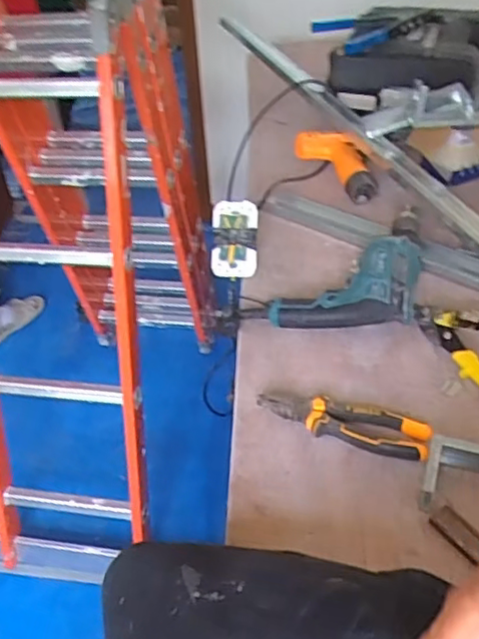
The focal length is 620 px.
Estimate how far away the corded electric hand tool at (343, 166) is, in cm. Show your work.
Edges: (298, 132), (376, 194)
Physical size parallel to the image plane ≈ 17.5 cm
Size in the image = √((376 - 298)² + (194 - 132)²) = 100 px
Distance from the camera = focal length × physical size / size in the image = 620 × 17.5 / 100 = 108.5 cm
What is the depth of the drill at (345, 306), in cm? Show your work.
Edges: (240, 318), (415, 211)
Physical size parallel to the image plane ≈ 29.2 cm
Size in the image = √((415 - 240)² + (318 - 211)²) = 205 px
Distance from the camera = focal length × physical size / size in the image = 620 × 29.2 / 205 = 88.3 cm
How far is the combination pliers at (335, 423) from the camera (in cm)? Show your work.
Edges: (258, 397), (429, 446)
Physical size parallel to the image plane ≈ 20.3 cm
Size in the image = √((429 - 258)² + (446 - 397)²) = 178 px
Distance from the camera = focal length × physical size / size in the image = 620 × 20.3 / 178 = 70.7 cm
